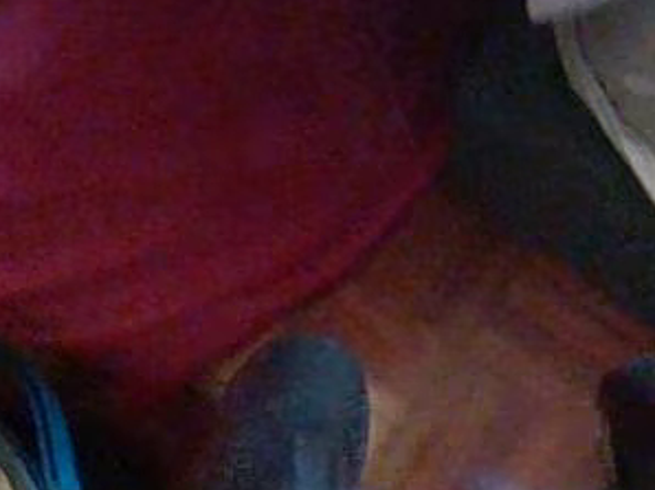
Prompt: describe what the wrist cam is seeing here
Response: The view is dim and blurry, with a big red, cloth-like thing filling the upper left. Below it is a brownish surface, with a dark rounded shape poking up from the bottom edge. There's also a strip of bright blue at the bottom left and something pale grey at the top right.

Prompt: Camera-to-surface at <418, 269> range? Roughly is fine.
Response: Roughly 68 centimeters.

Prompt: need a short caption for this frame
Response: Dim, blurry close-up of red material

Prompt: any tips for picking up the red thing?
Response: It looks like soft fabric, so try pinching it gently along its lower edge.

